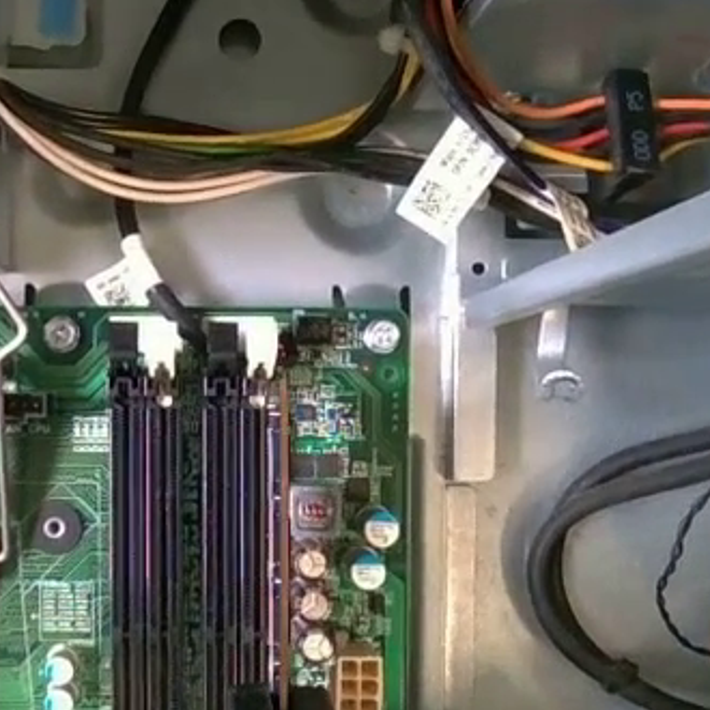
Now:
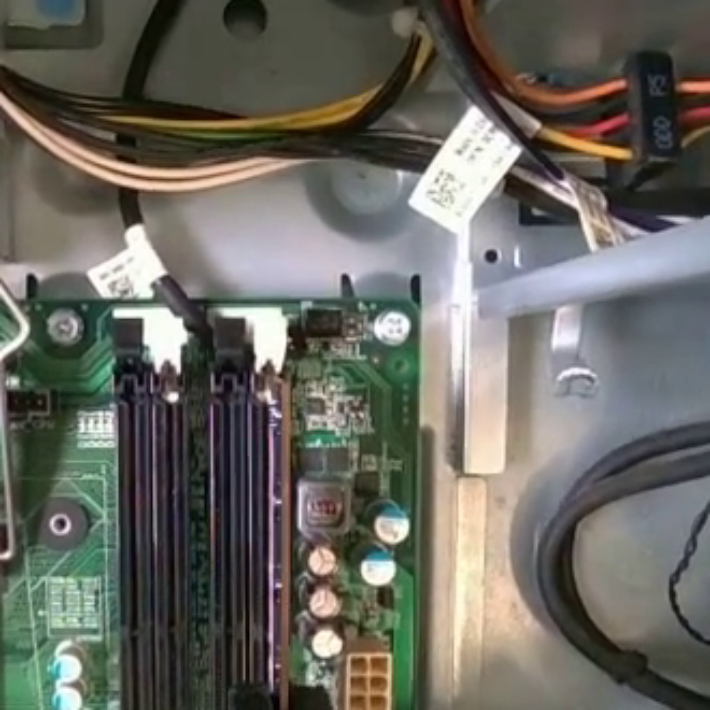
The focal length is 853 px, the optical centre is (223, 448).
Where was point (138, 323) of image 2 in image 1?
[133, 327]
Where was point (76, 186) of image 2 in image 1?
[74, 199]
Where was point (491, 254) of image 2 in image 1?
[478, 267]
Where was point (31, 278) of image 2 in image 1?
[29, 287]
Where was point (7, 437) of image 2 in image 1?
[3, 441]
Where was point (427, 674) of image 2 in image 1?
[418, 682]
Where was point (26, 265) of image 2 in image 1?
[25, 275]
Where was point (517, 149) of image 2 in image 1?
[500, 159]
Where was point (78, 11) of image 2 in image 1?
[79, 33]
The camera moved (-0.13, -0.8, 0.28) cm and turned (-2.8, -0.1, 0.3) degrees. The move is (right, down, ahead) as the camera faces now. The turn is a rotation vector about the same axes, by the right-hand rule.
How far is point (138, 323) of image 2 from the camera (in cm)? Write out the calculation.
In image 1: (133, 327)
Lens distortion: small
Corrected for the turn = (133, 327) rotated by (2.8, 0.1, -0.3) degrees = (133, 285)
Shift in y = 285 - 323 = -38 px
Pixels from centre = 285 - 448 = -163 px
Depth = (focal length · move down - pixels from centre · move ahead) / shift = (853 · (-0.8) - (-163) · 0.28) / (-38) = (-682.4 - (-45.64)) / (-38) = -636.76 / (-38) = 16.8 cm
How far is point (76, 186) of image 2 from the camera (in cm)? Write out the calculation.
In image 1: (74, 199)
Lens distortion: small
Corrected for the turn = (74, 199) rotated by (2.8, 0.1, -0.3) degrees = (72, 154)
Shift in y = 154 - 186 = -32 px
Pixels from centre = 154 - 448 = -294 px
Depth = (focal length · move down - pixels from centre · move ahead) / shift = (853 · (-0.8) - (-294) · 0.28) / (-32) = (-682.4 - (-82.32)) / (-32) = -600.08 / (-32) = 18.8 cm
